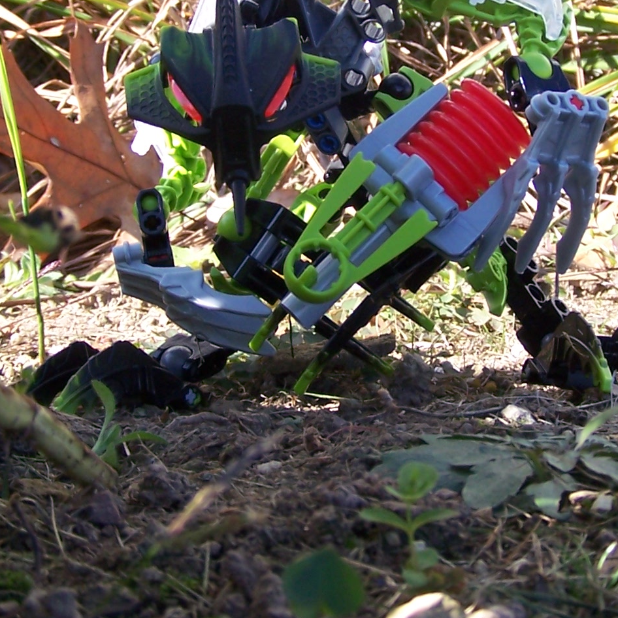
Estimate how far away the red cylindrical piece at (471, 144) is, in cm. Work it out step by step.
Edges: (505, 103), (434, 177)
Physical span ≈ 3.0 cm
Span in the image = √((505 − 434)² + (177 − 103)²) = 103 px
Focal length ≈ 1850 px
Distance = focal length × physical span / span in the image = 1850 × 3.0 / 103 = 53.9 cm
